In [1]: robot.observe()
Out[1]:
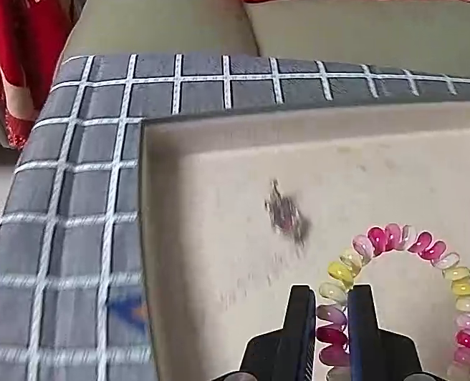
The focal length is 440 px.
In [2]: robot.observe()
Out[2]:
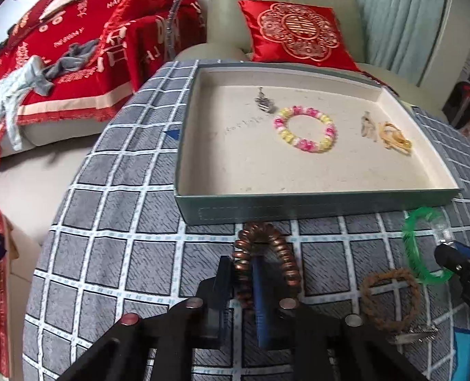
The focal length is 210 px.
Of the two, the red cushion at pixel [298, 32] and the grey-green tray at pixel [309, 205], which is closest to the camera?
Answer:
The grey-green tray.
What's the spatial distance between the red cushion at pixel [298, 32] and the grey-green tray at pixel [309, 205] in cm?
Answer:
76.3 cm.
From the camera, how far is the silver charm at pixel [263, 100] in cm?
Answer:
22.4 cm.
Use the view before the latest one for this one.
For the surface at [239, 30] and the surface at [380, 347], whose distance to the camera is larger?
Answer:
The surface at [239, 30].
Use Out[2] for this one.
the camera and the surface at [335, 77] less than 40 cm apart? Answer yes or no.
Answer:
Yes.
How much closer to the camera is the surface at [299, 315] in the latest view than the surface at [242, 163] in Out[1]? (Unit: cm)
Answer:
21.8 cm.
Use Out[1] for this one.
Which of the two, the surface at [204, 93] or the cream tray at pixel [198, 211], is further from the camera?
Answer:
The surface at [204, 93].
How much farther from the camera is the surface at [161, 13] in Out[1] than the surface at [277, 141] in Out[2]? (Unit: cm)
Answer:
32.6 cm.
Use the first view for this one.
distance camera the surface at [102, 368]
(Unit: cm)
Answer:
20.4 cm.
